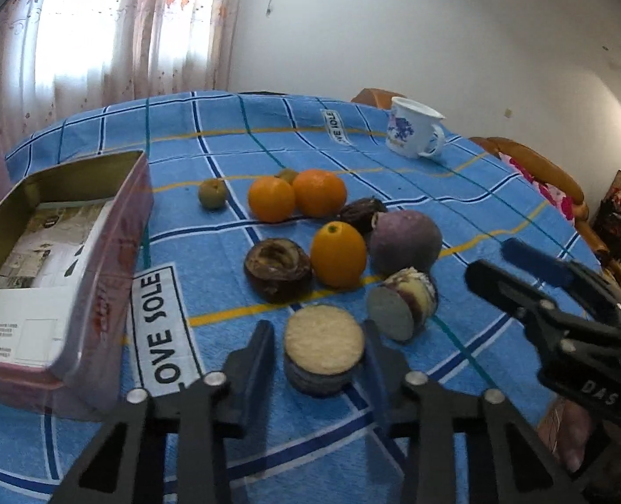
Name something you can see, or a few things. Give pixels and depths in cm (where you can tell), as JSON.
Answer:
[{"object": "purple round fruit", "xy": [405, 241], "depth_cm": 15.3}, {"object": "open pink tin", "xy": [56, 268]}, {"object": "dark halved fruit", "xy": [278, 269], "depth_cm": 14.2}, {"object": "blue checked tablecloth", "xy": [477, 206], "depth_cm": 32.4}, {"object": "small green fruit", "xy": [212, 193], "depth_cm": 19.9}]

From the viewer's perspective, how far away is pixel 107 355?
84 millimetres

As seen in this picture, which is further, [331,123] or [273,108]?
[331,123]

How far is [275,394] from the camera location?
0.105 m

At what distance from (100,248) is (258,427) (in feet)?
0.350

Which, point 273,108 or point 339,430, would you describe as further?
point 273,108

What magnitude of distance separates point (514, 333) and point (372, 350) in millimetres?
143

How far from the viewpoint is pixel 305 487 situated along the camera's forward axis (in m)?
0.074

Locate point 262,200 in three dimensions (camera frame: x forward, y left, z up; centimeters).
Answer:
(19.1, 3.5, 3.7)

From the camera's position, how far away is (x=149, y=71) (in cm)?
103.7

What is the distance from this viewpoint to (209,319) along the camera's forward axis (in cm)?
12.9

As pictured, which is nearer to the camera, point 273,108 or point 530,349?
point 530,349

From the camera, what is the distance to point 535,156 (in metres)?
1.875

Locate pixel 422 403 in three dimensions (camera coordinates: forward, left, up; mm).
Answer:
(62, -32, -43)

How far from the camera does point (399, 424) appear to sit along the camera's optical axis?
0.196 feet

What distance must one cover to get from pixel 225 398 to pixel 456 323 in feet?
0.482

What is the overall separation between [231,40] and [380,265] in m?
2.513

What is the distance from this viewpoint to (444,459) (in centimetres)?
4.2
